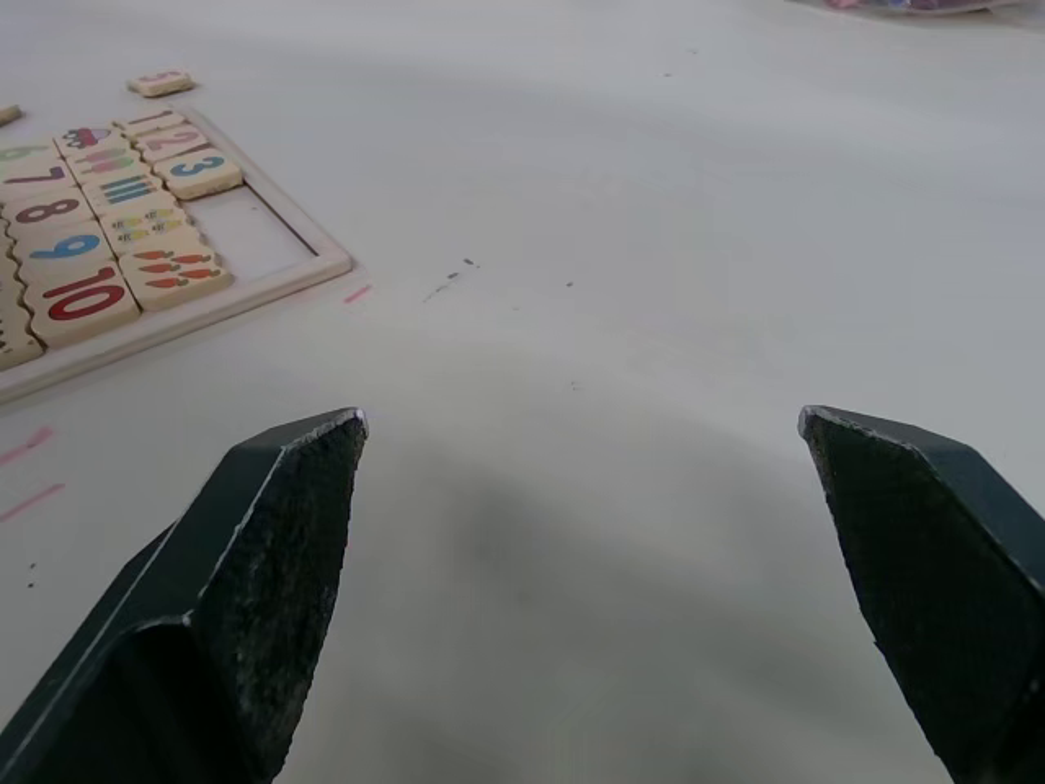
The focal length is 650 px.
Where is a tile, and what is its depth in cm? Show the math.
Position in the image: (204, 172)
Edges: (166, 182), (236, 165)
Size in pixels = √((236 − 166)² + (182 − 165)²) = 72 px
Real size ≈ 2.9 cm
Depth = focal length × real size / size in pixels = 650 × 2.9 / 72 = 26.2 cm
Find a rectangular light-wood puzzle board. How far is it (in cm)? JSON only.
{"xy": [147, 232], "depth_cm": 24.0}
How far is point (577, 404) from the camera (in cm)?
17.1
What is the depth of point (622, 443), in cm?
16.0
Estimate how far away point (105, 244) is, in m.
0.23
